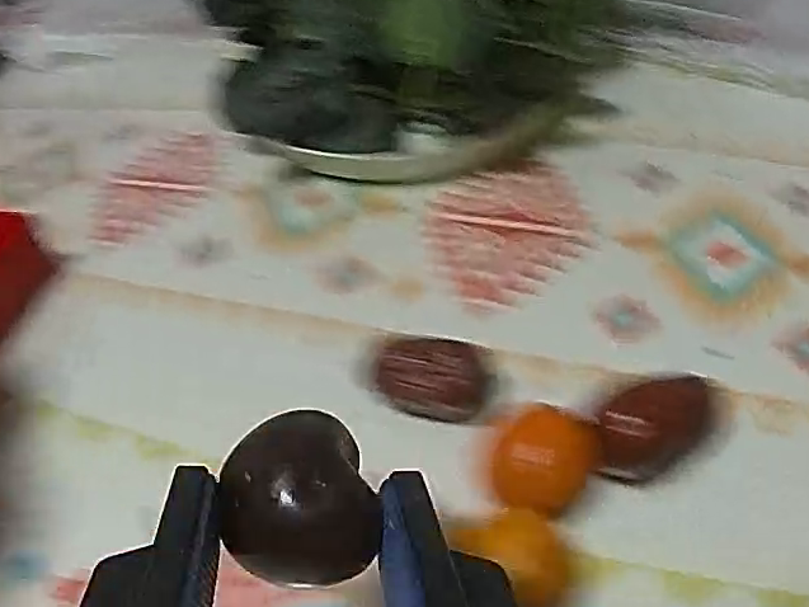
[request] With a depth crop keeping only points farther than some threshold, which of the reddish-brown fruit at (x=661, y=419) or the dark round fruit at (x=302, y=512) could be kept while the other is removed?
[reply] the reddish-brown fruit
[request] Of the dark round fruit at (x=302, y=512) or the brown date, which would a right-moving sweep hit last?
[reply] the brown date
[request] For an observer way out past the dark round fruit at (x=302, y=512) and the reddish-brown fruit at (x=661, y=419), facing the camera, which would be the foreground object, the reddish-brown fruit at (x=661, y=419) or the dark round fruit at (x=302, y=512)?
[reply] the reddish-brown fruit
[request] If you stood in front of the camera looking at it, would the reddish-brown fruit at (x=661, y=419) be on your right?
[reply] no
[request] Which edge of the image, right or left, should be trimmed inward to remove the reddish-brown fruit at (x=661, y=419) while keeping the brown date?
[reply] right
